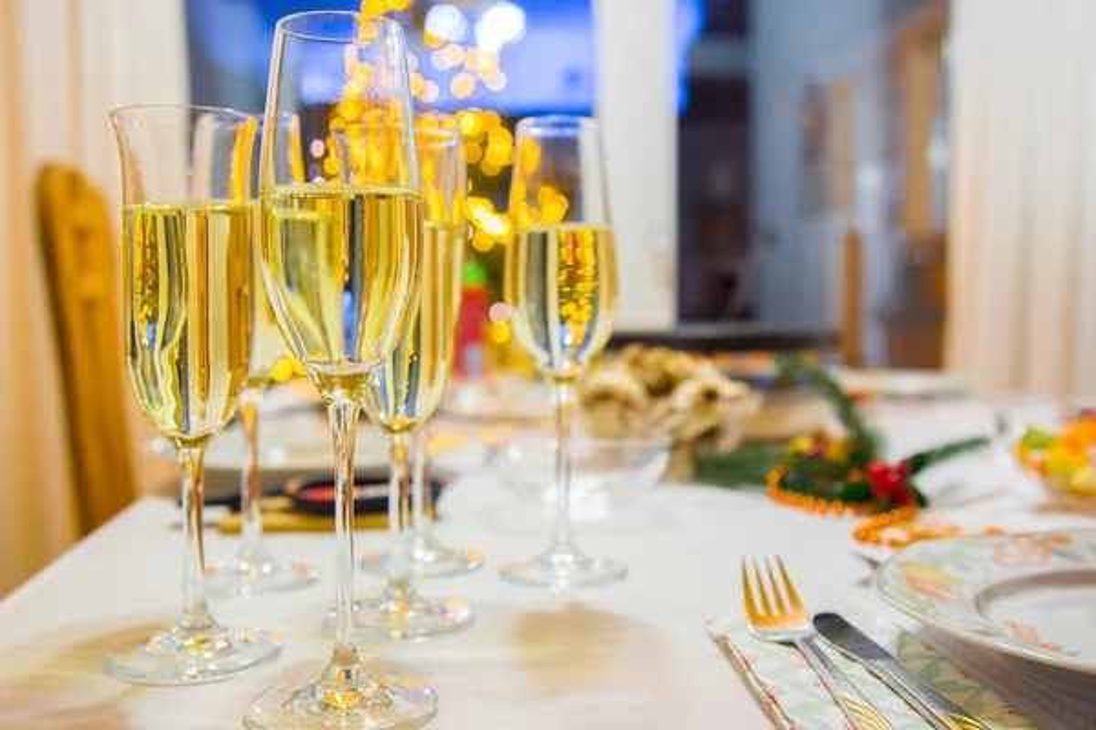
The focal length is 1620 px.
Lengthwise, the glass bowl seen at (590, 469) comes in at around 11.6 centimeters.
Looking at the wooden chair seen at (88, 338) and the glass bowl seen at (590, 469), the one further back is the wooden chair.
